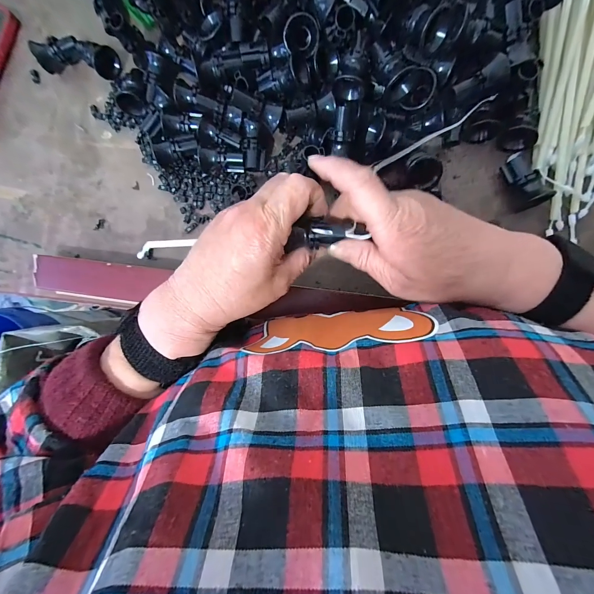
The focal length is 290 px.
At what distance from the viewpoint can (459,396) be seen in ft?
0.450

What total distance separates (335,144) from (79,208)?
0.308m

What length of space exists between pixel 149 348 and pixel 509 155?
0.357 meters

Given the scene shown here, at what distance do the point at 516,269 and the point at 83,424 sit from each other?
292 mm

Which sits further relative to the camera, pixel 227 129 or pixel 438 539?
pixel 227 129

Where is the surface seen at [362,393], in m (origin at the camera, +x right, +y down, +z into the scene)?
(0.034, 0.049, 0.147)

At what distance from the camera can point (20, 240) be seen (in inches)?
14.07

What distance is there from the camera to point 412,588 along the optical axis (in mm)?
93

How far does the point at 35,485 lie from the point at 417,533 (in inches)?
8.15

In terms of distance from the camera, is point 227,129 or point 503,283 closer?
point 503,283

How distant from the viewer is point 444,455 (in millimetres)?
124

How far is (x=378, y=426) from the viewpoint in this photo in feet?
0.451

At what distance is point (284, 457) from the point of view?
12.9 cm

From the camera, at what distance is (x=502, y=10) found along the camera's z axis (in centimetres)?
23.5

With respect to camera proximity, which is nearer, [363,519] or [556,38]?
[363,519]

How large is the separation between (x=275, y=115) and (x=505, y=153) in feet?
0.730

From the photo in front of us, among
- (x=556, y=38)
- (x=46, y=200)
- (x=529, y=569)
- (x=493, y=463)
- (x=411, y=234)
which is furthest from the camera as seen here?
(x=46, y=200)

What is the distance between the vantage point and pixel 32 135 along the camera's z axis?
353 millimetres

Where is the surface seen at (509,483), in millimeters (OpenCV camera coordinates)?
(82, 72, 111)

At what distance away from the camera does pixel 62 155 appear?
34.8cm

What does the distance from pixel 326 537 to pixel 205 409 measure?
0.083 meters

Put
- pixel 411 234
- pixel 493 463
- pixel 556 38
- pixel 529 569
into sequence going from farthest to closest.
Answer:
pixel 556 38 > pixel 411 234 > pixel 493 463 > pixel 529 569

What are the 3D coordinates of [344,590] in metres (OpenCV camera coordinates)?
(0.015, 0.095, 0.093)
